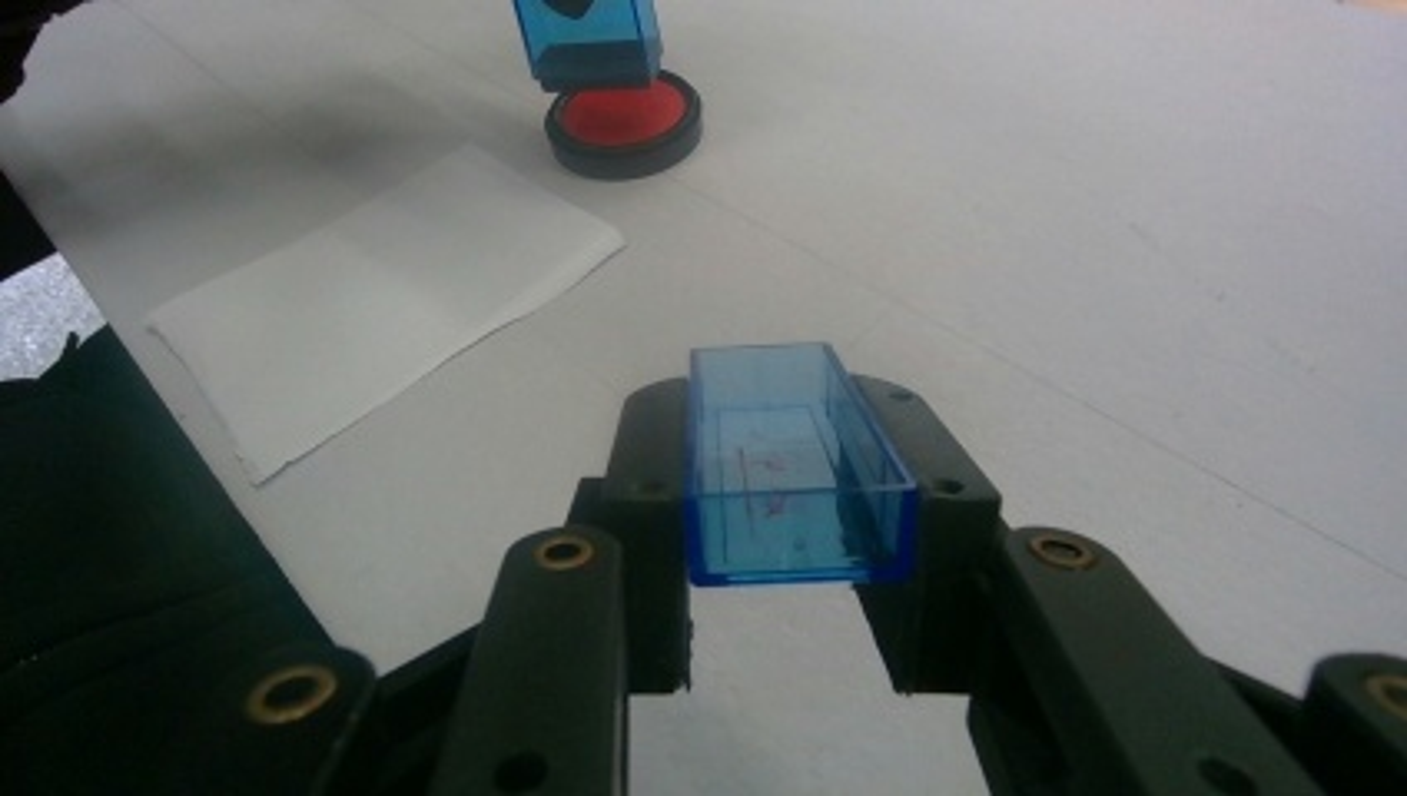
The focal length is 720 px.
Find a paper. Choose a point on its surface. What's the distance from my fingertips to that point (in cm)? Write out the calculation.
Where the fingertips would meet: pixel (758, 452), depth ≈ 11.2 cm
Paper: pixel (320, 326), depth ≈ 26.6 cm
Ahead = object depth − fingertip depth = 26.6 − 11.2 = 15.4 cm
Right of the fingertips ≈ -15.0 cm
Down from the fingertips ≈ -3.5 cm
Distance = √(ahead² + right² + down²) = √(15.4² + (-15.0)² + (-3.5)²) = 21.8 cm
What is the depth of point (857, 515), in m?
0.079
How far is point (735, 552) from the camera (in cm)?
7.9
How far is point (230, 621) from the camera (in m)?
0.207
